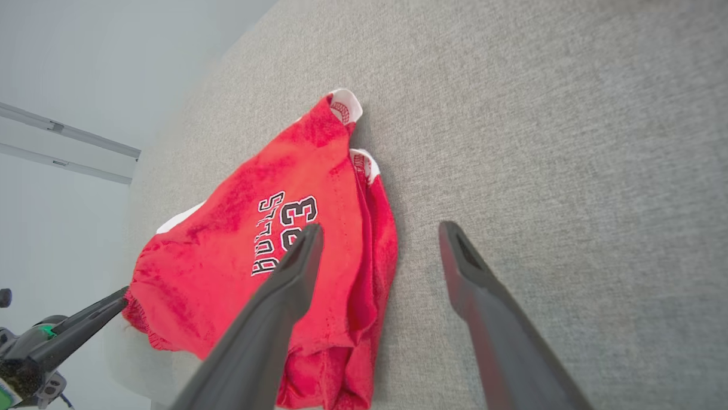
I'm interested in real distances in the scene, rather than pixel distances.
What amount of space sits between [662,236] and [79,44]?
3.323 feet

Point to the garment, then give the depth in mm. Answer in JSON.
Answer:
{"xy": [237, 249], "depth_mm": 223}

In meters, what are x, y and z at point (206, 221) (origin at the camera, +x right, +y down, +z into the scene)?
(-0.128, 0.013, 0.239)

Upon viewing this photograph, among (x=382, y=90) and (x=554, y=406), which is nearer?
(x=554, y=406)

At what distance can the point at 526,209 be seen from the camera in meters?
0.122

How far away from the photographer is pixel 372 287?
156mm

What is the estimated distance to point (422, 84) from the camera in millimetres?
166

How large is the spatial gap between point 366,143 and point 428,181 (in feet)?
0.170

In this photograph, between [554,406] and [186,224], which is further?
[186,224]

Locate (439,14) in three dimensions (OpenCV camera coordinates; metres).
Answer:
(0.044, -0.111, 0.169)

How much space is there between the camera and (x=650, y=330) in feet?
0.301

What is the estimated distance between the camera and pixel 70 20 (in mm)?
596

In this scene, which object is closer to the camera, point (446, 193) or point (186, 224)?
point (446, 193)

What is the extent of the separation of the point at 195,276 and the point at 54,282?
0.868 meters

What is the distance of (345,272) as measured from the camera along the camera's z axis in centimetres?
15.8

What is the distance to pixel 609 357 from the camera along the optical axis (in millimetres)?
98

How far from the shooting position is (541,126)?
0.124 metres

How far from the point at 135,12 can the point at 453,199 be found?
0.812m
